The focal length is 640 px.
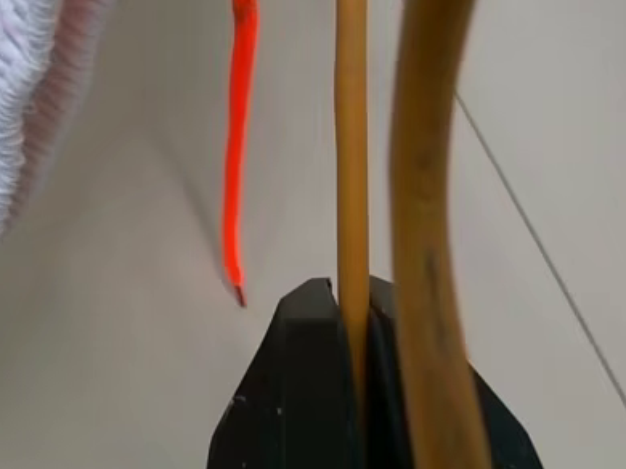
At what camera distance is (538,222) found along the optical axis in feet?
1.04

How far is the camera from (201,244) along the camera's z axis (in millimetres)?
207

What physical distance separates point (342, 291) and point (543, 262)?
0.25 meters

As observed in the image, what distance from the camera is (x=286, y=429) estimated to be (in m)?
0.06

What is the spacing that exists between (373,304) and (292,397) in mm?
17

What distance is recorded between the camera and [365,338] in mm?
76

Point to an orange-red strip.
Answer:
(235, 65)

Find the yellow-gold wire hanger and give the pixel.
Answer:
[439, 98]

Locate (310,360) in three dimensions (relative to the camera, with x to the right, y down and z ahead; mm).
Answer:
(0, 14, 70)

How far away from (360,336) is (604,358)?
27.4 cm

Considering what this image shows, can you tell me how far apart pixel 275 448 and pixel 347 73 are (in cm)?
4.7

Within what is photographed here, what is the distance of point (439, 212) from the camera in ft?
0.21

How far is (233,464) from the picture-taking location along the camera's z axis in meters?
0.06

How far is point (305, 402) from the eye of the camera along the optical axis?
0.213ft

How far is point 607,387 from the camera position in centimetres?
30.5

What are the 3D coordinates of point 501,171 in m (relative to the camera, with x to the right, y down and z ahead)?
(0.092, -0.031, 0.316)
